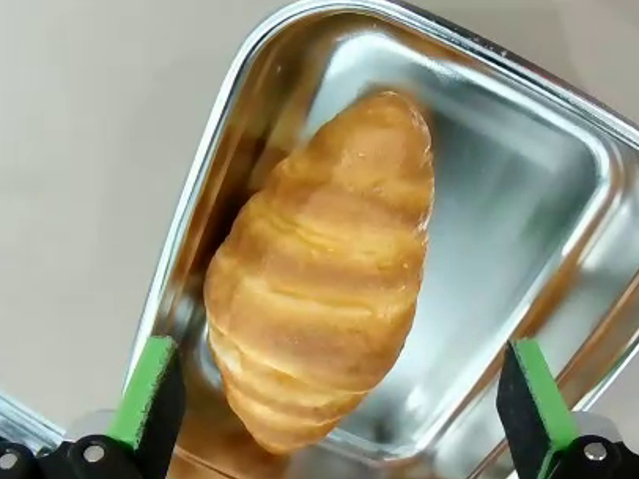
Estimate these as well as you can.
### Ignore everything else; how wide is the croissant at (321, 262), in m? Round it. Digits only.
0.06

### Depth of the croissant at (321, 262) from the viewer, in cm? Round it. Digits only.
16

